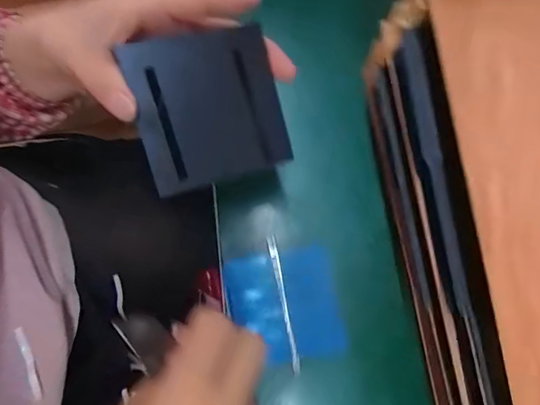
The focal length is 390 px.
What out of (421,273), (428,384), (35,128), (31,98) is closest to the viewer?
(421,273)

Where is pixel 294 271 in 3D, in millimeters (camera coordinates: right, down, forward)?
(18, 49, 279)

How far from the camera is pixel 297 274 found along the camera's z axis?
279 millimetres

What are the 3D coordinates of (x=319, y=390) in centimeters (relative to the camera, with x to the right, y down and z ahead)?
(3.4, 12.9, 26.9)

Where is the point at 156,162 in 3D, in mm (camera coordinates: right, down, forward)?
(-60, -21, 207)

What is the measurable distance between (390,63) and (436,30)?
0.161 feet

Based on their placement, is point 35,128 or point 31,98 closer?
point 31,98

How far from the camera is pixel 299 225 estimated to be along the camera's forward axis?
0.29 meters

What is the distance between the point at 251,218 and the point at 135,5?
0.514ft

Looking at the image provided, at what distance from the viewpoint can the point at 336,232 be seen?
289 mm

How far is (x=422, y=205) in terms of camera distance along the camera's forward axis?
232mm

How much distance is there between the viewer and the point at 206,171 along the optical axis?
218 mm

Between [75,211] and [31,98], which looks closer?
[31,98]

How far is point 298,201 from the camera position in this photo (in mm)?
301

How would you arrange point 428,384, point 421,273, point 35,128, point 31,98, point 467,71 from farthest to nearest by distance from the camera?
point 35,128 > point 31,98 > point 428,384 > point 421,273 > point 467,71

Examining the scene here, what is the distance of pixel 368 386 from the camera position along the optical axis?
269mm

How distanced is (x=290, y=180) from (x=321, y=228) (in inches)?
1.80

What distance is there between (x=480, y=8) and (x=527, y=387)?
0.590ft

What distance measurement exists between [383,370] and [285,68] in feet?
0.67

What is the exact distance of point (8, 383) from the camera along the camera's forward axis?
285mm

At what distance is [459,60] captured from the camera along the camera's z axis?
0.20 metres

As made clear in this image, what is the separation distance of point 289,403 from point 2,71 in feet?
0.99

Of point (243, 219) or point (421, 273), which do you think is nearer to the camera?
point (421, 273)
